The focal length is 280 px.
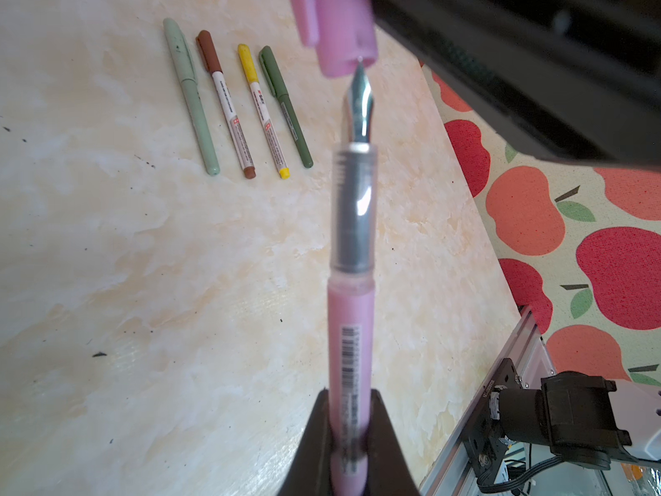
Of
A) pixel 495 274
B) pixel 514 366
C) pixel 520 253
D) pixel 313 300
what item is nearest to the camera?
pixel 313 300

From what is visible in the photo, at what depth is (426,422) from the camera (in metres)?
0.32

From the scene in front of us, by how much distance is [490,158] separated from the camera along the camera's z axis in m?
0.61

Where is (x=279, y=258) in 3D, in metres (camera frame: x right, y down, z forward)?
(-0.047, 0.009, 0.264)

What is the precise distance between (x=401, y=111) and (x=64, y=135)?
463 millimetres

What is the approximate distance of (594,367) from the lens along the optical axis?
1.821ft

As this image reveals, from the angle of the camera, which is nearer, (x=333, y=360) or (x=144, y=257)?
(x=333, y=360)

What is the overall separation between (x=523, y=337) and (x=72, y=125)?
2.336ft

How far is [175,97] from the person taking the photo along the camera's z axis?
0.815 feet

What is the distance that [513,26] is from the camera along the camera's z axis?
0.04 m

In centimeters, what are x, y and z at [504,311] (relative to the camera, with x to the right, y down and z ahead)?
(34.4, 11.7, 53.1)

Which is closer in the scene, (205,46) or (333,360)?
(333,360)

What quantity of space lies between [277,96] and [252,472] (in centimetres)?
32.8

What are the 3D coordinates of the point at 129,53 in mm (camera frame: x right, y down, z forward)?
(-163, -148, 235)

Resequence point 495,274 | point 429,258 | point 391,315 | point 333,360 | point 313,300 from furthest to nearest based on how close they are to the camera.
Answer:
1. point 495,274
2. point 429,258
3. point 391,315
4. point 313,300
5. point 333,360

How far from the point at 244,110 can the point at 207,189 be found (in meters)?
0.10

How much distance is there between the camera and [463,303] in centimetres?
44.7

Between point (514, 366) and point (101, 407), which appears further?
point (514, 366)

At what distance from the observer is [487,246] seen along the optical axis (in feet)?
1.86

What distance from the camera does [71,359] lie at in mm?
167

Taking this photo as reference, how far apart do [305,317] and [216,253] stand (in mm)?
95

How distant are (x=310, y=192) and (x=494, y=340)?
0.41 m

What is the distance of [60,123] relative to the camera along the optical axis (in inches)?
7.66
